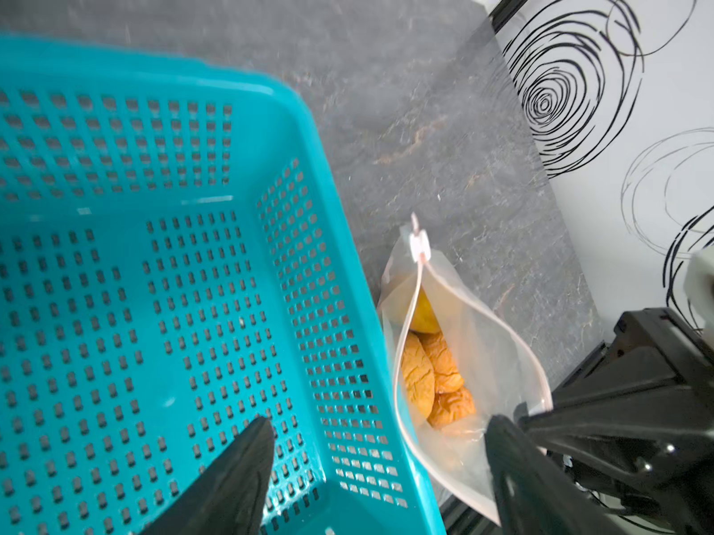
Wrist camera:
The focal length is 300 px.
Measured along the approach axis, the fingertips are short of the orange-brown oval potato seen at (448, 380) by 0.153 m.
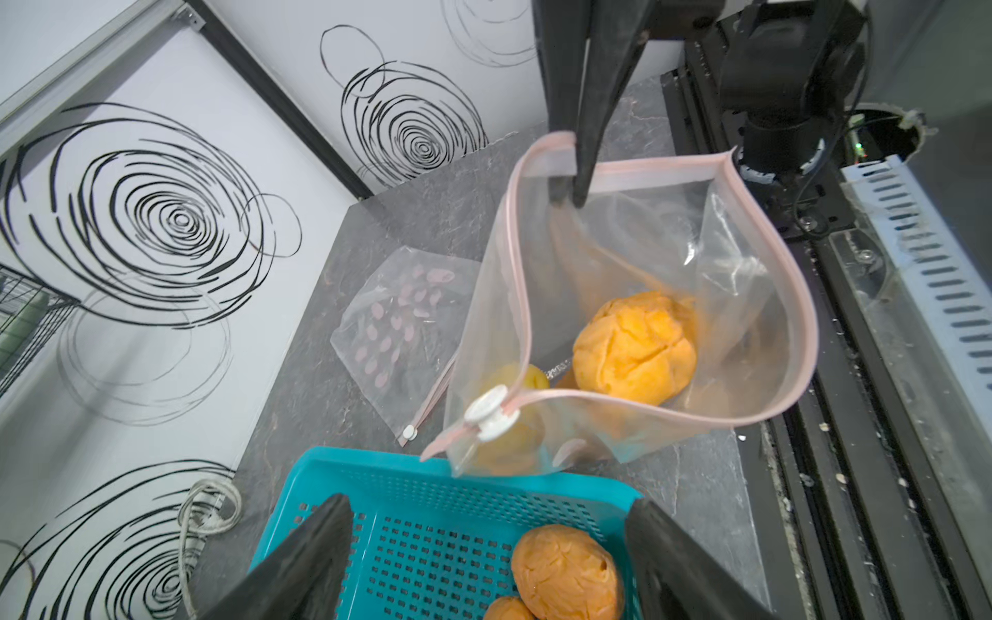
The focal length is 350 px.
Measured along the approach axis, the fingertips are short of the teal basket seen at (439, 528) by 0.164 m.
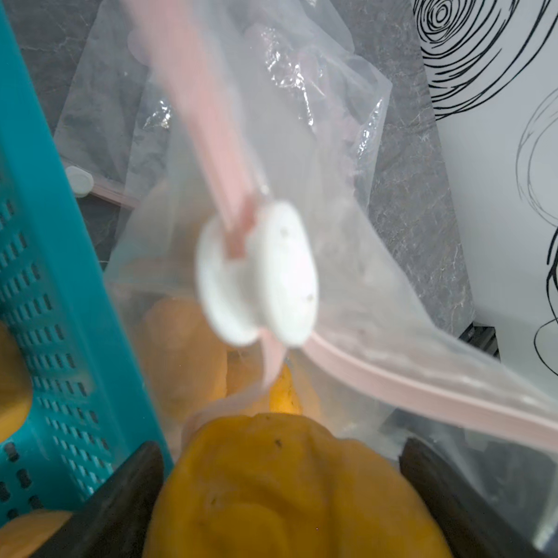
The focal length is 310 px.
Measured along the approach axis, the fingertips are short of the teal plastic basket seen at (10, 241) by 0.044 m.
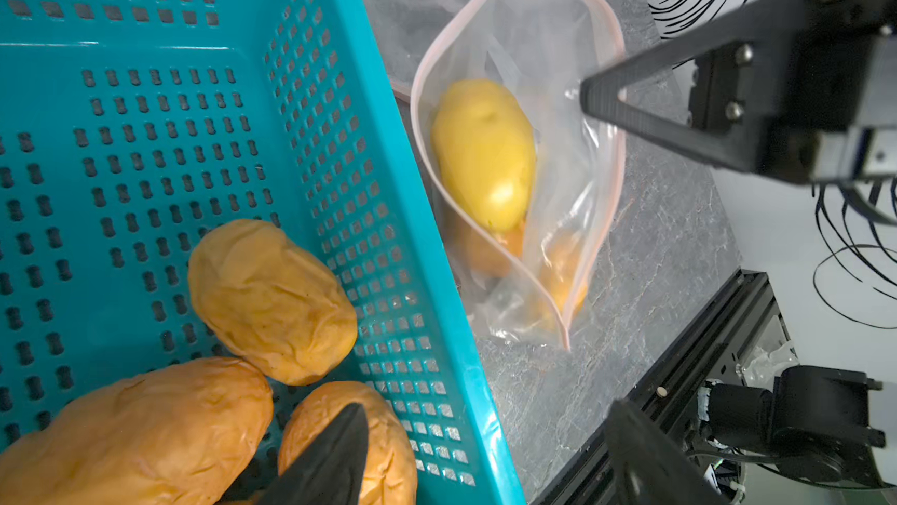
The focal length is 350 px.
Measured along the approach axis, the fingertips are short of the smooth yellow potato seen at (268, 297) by 0.068 m.
